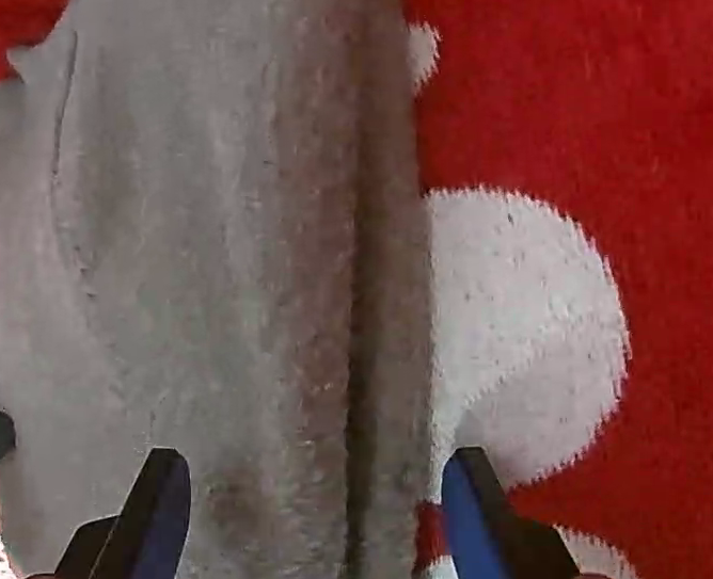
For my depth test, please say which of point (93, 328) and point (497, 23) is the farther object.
Point (93, 328).
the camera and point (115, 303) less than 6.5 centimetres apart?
Nope.
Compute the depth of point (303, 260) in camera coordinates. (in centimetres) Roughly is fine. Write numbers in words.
Twelve centimetres.
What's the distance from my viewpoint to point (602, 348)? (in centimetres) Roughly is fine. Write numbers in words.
Ten centimetres.
